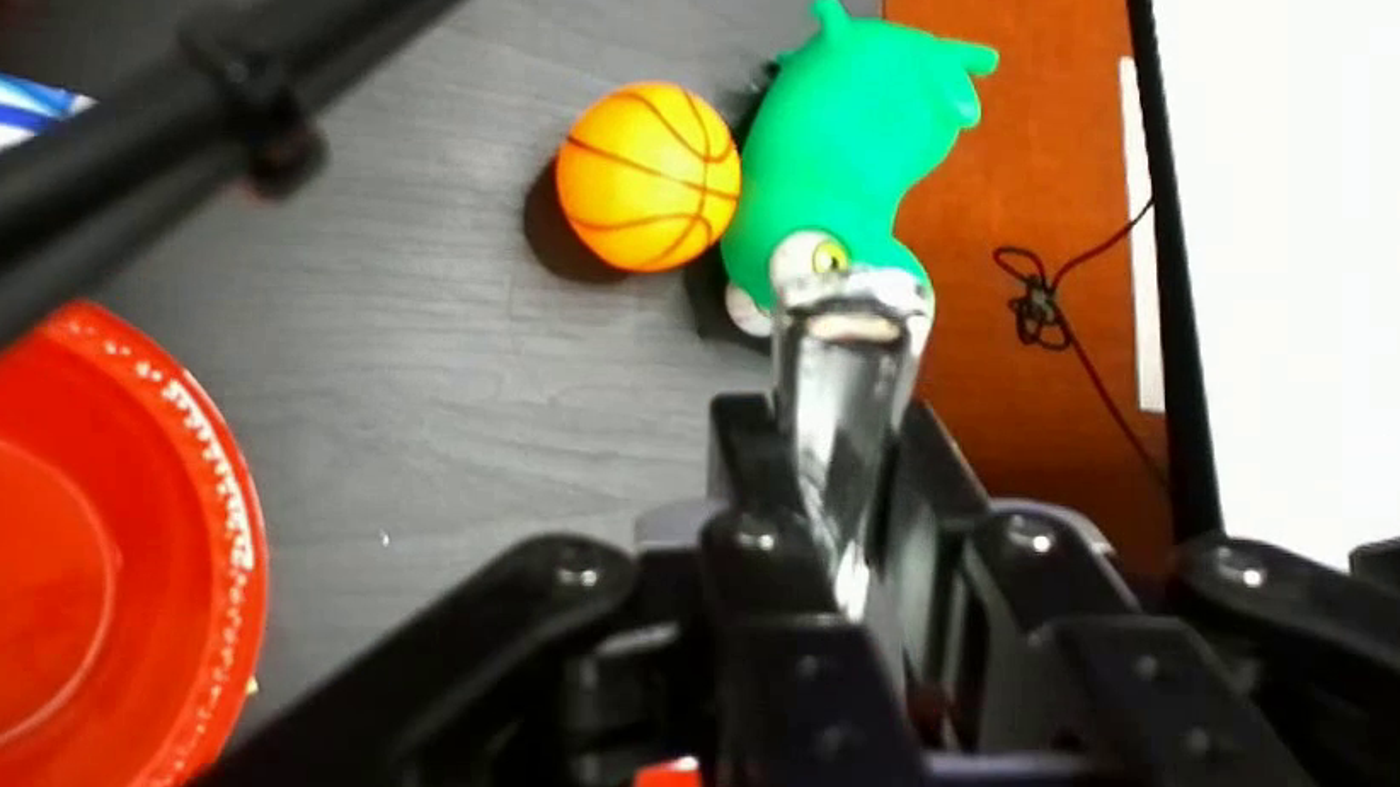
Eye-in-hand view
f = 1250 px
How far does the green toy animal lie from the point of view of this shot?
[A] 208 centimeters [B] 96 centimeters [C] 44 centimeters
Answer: [C] 44 centimeters
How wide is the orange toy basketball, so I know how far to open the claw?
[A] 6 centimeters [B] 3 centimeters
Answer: [A] 6 centimeters
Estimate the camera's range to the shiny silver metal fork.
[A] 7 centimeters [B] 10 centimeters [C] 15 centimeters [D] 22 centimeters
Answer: [C] 15 centimeters
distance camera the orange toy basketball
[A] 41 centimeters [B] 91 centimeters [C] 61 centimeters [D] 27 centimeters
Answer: [A] 41 centimeters
